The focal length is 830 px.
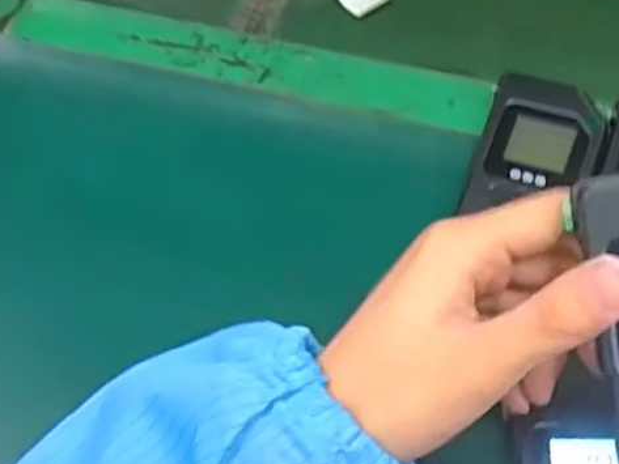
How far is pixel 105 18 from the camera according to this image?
19.85 inches

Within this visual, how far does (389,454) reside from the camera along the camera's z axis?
262 millimetres

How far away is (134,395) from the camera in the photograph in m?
0.292

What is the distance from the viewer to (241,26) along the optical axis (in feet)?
1.629

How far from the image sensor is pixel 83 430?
301mm

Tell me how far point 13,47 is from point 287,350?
302mm

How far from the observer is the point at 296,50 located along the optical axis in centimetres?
46.9

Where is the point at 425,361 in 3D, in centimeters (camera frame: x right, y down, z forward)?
(3.9, 4.2, 26.4)

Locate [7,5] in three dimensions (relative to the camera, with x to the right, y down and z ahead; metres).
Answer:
(-0.168, -0.128, 0.518)

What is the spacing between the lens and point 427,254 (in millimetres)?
273

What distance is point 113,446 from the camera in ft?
0.947

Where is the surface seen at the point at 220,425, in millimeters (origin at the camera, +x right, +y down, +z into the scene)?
(-26, 61, 266)

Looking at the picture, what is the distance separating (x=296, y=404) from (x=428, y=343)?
0.047m

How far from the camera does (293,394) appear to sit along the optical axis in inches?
10.61
